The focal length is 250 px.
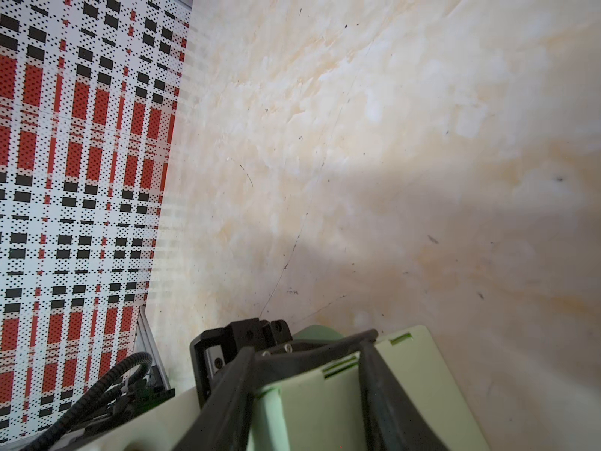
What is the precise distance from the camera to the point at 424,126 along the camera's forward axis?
0.497 ft

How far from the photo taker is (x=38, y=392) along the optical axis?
1.964 feet

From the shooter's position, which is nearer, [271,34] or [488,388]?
[488,388]

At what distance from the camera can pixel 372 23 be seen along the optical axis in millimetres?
185

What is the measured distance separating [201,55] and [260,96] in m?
0.28

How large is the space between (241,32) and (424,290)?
1.296 feet

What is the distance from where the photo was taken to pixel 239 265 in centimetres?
30.8

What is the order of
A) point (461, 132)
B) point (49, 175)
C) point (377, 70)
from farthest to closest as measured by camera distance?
point (49, 175), point (377, 70), point (461, 132)

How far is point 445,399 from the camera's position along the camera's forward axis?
11.8 centimetres

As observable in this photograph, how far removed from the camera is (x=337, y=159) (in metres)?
0.20

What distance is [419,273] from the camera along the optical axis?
148 mm

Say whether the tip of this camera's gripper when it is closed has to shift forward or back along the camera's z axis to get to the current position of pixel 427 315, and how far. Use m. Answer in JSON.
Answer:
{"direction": "forward", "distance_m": 0.047}

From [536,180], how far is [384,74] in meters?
0.11

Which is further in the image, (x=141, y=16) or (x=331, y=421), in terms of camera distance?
(x=141, y=16)

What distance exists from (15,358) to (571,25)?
92.6 cm

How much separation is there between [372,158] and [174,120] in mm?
557

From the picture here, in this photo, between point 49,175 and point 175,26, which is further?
point 175,26

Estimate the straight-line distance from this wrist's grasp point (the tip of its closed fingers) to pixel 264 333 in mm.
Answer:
97

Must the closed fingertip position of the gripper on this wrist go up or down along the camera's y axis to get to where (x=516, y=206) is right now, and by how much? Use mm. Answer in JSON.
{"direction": "up", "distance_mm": 57}

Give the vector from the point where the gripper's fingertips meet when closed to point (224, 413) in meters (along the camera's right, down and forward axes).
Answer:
(-0.020, -0.004, -0.030)

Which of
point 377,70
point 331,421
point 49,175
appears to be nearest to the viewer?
point 331,421

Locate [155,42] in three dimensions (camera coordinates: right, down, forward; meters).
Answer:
(-0.336, -0.398, 0.583)

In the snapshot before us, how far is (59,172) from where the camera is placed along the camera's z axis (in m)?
0.53

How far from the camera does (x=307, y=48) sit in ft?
0.79

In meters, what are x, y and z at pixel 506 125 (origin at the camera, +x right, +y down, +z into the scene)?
(0.101, -0.046, 0.121)

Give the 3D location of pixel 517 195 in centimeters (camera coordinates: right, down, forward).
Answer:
(10.2, -1.3, 11.6)
